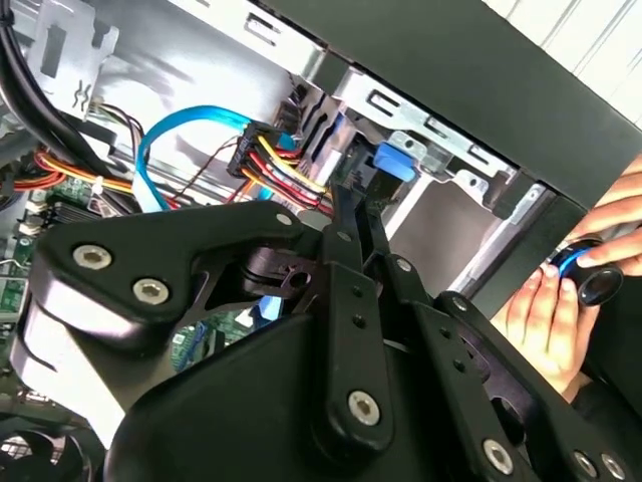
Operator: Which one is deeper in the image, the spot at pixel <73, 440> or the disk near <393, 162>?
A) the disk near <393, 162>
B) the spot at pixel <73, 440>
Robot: B)
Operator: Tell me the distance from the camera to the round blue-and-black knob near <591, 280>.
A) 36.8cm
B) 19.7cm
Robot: A)
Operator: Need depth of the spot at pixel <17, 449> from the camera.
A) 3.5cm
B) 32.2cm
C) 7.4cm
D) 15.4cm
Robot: B)
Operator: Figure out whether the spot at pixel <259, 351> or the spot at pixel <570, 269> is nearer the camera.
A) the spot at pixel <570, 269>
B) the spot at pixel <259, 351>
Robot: B)
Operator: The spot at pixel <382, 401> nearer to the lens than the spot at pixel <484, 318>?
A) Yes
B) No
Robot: A)
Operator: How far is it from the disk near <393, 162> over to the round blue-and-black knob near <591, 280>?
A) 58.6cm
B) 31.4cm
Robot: B)
